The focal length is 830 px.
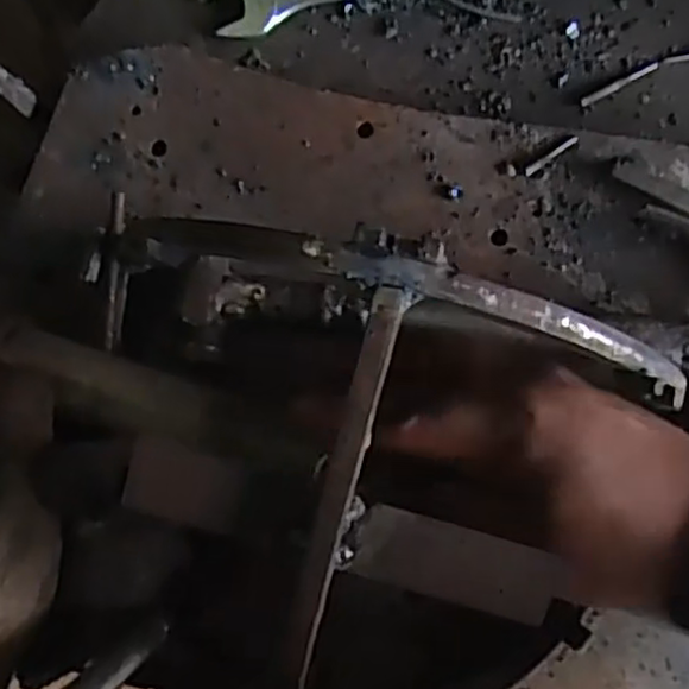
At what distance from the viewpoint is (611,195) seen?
0.373 m

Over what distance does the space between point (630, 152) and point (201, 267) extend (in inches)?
7.90

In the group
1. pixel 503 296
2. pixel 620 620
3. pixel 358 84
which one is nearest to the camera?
pixel 503 296

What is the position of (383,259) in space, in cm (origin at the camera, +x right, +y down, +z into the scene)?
(1.2, -2.6, 25.6)

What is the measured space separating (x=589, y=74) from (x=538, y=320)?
0.199m

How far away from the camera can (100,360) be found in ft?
1.085

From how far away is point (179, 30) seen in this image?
40.7 centimetres

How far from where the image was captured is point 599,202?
0.374 meters

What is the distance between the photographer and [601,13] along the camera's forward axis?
0.404 m

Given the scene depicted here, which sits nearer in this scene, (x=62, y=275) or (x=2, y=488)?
(x=2, y=488)

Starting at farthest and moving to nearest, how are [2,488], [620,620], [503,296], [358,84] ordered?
1. [358,84]
2. [620,620]
3. [2,488]
4. [503,296]

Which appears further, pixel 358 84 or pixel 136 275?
pixel 358 84

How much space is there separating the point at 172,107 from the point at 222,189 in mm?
47

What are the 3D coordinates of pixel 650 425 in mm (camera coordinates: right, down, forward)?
(101, 27, 274)

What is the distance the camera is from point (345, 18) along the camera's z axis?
1.344 ft

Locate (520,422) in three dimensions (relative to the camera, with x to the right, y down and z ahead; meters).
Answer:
(0.057, 0.025, 0.267)

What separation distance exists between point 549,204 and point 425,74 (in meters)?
0.093

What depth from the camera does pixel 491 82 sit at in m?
0.405

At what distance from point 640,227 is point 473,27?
5.13 inches

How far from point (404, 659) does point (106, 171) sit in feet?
0.842

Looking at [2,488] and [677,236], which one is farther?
[677,236]

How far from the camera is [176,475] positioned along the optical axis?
0.274 m

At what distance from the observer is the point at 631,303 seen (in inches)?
14.57
